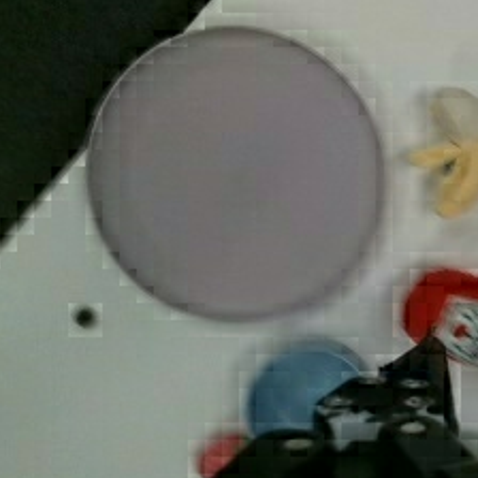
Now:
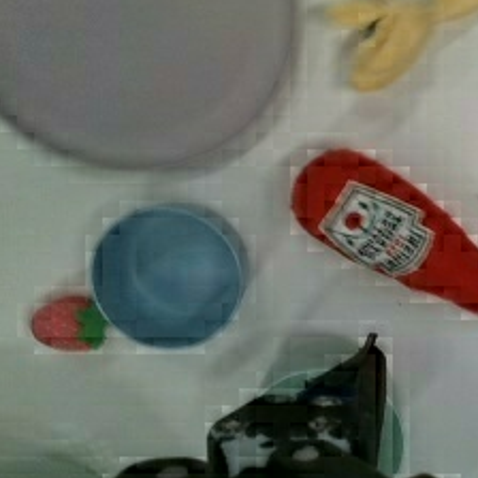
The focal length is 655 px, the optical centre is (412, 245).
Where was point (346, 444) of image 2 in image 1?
on the gripper
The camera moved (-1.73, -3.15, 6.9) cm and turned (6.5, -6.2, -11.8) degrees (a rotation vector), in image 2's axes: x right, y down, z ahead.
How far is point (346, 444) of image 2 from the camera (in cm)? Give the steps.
Match in image 1: it moves with the camera, so can't triangulate
Estimated depth ≈ 10.8 cm
